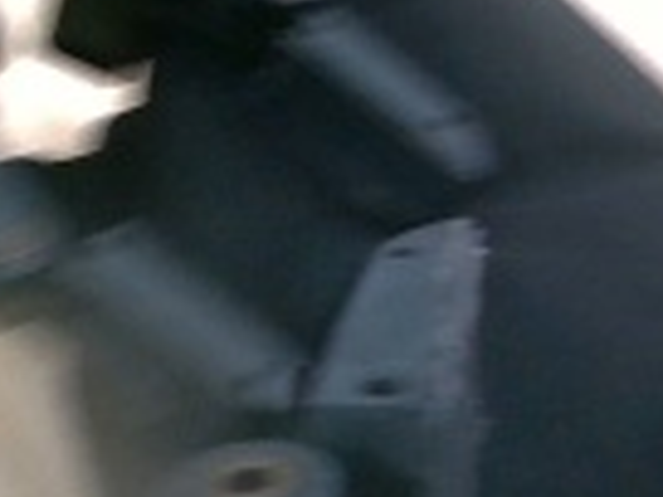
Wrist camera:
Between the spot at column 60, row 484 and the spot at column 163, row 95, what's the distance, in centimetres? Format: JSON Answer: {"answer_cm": 8.3}
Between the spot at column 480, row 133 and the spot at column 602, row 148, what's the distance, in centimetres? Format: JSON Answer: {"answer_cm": 2.5}
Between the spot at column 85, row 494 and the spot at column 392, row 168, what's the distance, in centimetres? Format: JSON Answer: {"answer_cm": 9.5}
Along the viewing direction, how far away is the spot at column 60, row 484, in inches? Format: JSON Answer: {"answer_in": 9.1}
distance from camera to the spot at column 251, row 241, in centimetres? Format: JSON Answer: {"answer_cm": 20.0}
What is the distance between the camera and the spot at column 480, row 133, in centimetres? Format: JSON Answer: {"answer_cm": 21.4}
